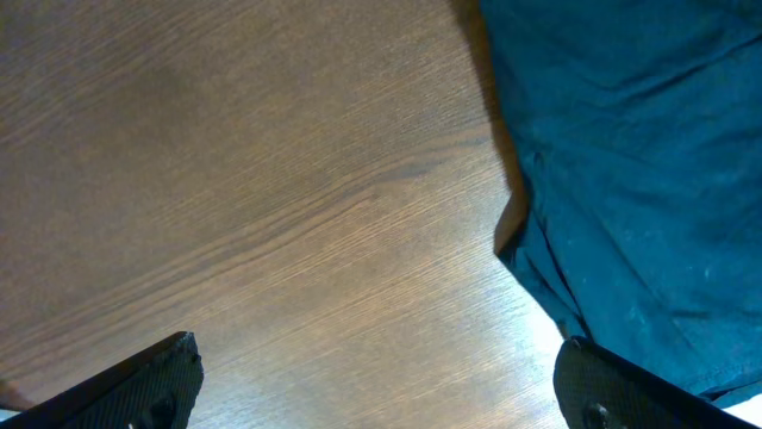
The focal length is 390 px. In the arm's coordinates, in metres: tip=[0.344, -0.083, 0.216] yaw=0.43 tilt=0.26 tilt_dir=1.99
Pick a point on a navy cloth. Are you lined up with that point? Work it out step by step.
Navy cloth: at (628, 75)
Spot straight below the gripper: (378, 209)
Error right in the picture ≈ 0.172 m
Error up in the picture ≈ 0.101 m
Picture right, in the arm's axes = (cos(yaw), sin(yaw)) = (cos(0.43), sin(0.43)) = (0.909, 0.417)
Picture up, in the arm's axes = (-sin(yaw), cos(yaw)) = (-0.417, 0.909)
Move = error right × picture right + error up × picture up = 0.172 × (0.909, 0.417) + 0.101 × (-0.417, 0.909) = (0.114, 0.164) m
Goal = tip + move = (0.344, -0.083) + (0.114, 0.164) = (0.458, 0.081) m
Distance to move = √(0.114² + 0.164²) = 0.200 m
Lined up (within 0.02 m)? 0.200 ≥ 0.02, so no
